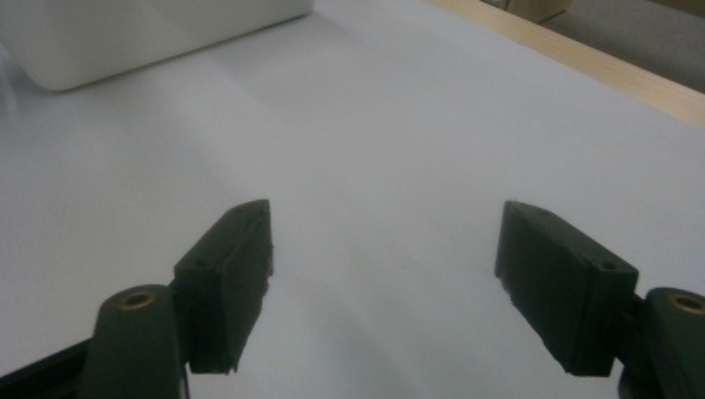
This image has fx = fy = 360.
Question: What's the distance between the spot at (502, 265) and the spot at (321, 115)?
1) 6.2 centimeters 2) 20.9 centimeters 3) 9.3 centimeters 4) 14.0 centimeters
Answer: 2)

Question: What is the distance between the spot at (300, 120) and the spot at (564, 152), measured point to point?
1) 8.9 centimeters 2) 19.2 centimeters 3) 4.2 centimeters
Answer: 2)

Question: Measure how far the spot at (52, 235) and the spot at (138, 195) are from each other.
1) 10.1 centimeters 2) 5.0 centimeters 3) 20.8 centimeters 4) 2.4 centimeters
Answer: 2)

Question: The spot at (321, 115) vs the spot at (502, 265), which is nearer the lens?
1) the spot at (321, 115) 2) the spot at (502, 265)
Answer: 2)

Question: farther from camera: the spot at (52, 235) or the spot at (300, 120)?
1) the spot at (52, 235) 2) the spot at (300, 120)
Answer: 2)

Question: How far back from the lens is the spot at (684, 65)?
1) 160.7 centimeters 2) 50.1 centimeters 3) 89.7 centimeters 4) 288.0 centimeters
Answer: 1)

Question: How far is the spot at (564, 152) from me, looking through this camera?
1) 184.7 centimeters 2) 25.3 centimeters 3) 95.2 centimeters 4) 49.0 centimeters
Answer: 2)

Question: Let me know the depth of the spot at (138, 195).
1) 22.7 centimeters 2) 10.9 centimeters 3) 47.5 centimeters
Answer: 1)

